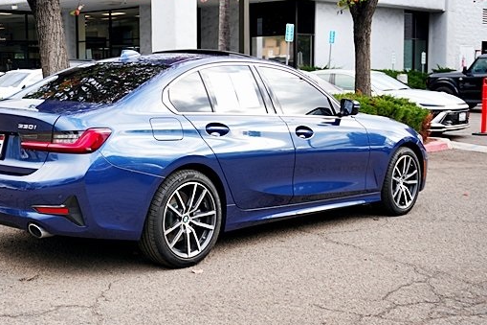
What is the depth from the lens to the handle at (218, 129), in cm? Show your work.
Edge pixels: (205, 129), (229, 129)
Actual span parallel to the image plane: about 16.1 cm
Span in the image = 229 - 205 = 24 px
Focal length: about 730 px
Distance from the camera = focal length * actual span / span in the image = 730 * 16.1 / 24 = 489.7 cm
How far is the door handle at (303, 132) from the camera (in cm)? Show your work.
Edge pixels: (295, 132), (313, 132)
Actual span parallel to the image plane: about 14.2 cm
Span in the image = 313 - 295 = 18 px
Distance from the camera = focal length * actual span / span in the image = 730 * 14.2 / 18 = 575.9 cm
